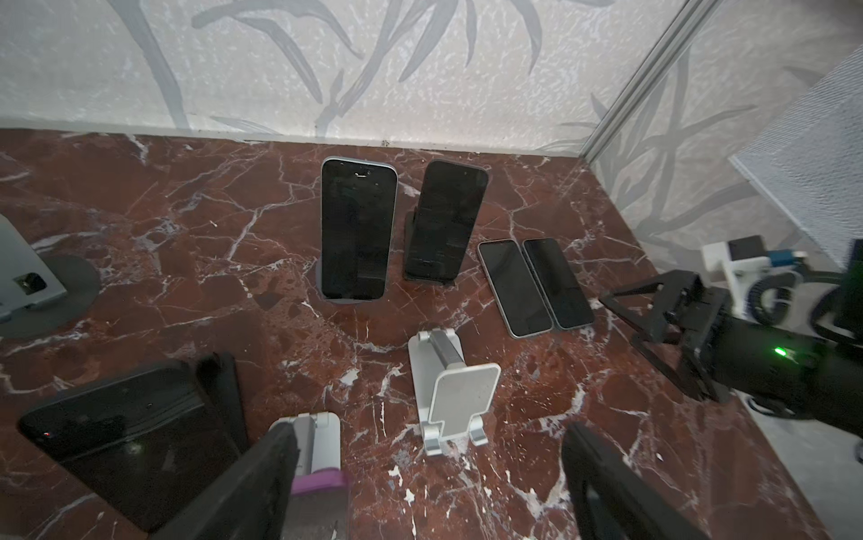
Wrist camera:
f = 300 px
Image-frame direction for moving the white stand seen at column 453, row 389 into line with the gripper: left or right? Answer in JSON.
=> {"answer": "left"}
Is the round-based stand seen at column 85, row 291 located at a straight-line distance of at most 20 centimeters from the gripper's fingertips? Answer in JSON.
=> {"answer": false}
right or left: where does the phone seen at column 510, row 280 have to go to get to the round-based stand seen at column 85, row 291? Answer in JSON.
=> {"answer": "left"}
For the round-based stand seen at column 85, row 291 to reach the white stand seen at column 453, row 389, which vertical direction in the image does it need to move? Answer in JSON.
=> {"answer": "down"}
